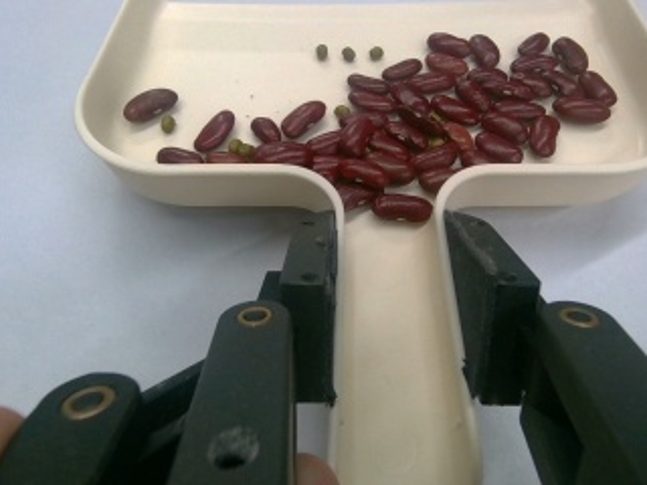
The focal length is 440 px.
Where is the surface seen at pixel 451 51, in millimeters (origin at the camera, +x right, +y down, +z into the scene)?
(43, -64, 145)

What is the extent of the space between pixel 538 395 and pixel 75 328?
110mm

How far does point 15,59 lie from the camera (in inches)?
6.83

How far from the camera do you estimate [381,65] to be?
0.15 meters

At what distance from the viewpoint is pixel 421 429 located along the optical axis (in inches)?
3.33

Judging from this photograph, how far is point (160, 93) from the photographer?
0.14 m

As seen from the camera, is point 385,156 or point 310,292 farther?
point 385,156

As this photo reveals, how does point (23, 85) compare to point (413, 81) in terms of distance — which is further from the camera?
point (23, 85)

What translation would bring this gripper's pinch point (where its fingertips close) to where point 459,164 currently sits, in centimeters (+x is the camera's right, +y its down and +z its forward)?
(2.1, -2.3, 0.4)

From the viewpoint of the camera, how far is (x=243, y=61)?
156mm

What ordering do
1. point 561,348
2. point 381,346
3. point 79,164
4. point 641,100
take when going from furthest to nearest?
point 79,164
point 641,100
point 381,346
point 561,348

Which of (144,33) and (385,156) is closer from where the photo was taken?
(385,156)

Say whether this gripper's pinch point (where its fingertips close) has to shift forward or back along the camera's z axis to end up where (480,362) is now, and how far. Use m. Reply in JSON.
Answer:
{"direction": "back", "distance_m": 0.039}

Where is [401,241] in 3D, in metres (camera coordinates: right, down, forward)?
(0.019, 0.000, 0.105)

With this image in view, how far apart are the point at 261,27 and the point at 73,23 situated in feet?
0.27

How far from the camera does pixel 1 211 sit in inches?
5.40

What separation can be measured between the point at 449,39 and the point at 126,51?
10.5cm

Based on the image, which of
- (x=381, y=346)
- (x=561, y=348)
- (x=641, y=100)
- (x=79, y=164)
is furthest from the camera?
(x=79, y=164)

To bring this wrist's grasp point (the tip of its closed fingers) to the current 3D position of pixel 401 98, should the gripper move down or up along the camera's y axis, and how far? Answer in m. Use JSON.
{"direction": "up", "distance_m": 0.044}

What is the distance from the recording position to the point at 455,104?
0.12m

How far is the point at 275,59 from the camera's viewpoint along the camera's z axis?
157 mm

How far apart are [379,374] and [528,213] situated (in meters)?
0.07

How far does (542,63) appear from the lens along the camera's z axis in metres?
0.13

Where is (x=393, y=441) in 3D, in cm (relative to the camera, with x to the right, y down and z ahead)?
(1.4, 3.8, 8.4)

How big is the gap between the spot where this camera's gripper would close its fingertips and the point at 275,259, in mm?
30

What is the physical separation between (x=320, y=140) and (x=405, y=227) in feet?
0.11
